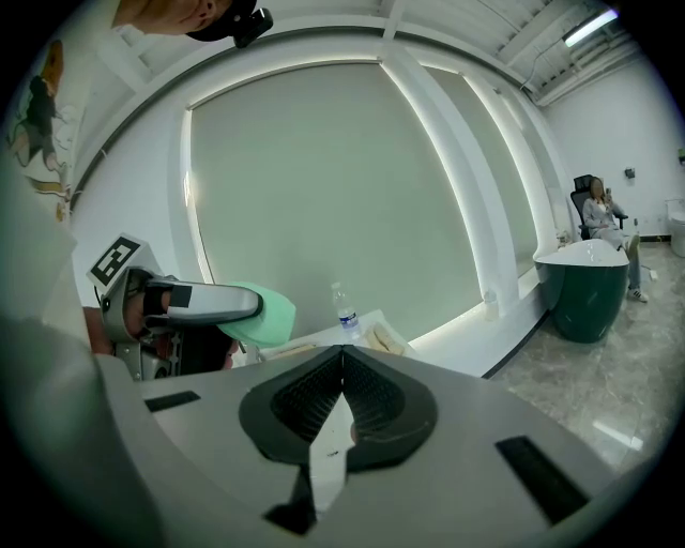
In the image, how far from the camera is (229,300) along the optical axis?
4.52 inches

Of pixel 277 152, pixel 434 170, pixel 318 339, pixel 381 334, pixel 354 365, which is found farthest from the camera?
pixel 434 170

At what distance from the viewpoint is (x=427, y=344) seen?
80.9cm

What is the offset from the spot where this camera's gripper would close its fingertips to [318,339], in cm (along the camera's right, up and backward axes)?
(-8.5, -20.7, -46.6)

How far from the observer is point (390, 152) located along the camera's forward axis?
0.79m

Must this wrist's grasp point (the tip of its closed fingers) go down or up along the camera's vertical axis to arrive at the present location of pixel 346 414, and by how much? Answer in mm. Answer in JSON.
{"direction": "down", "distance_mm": 254}

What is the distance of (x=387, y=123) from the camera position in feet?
2.56

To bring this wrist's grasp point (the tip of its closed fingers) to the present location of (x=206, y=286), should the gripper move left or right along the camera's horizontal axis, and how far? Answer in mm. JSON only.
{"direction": "left", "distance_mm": 105}

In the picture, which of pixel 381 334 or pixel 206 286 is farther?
pixel 381 334

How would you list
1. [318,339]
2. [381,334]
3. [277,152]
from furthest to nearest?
1. [277,152]
2. [318,339]
3. [381,334]

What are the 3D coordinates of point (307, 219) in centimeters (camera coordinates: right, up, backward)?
(-17.3, 24.7, -76.6)

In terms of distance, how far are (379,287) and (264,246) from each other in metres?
0.61

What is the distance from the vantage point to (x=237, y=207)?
0.73m

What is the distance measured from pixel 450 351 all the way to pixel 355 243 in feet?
2.55

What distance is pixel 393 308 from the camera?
32.71 inches

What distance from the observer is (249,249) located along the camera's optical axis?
0.75 metres

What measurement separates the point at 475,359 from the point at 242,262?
1.38 metres

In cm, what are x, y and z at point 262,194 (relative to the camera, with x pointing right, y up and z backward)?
(-41.1, 38.9, -73.8)

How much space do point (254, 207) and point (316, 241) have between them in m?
0.37

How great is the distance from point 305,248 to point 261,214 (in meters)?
0.29

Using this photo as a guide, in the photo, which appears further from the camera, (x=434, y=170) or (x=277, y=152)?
(x=434, y=170)

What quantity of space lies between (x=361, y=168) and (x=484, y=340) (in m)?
1.19

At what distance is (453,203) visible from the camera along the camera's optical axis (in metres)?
0.84

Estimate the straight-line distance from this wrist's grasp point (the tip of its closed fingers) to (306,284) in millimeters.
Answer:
696

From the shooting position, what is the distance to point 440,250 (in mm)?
845

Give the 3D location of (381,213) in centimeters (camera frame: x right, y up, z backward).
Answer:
(19.9, 29.3, -80.1)

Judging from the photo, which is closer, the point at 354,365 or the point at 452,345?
the point at 354,365
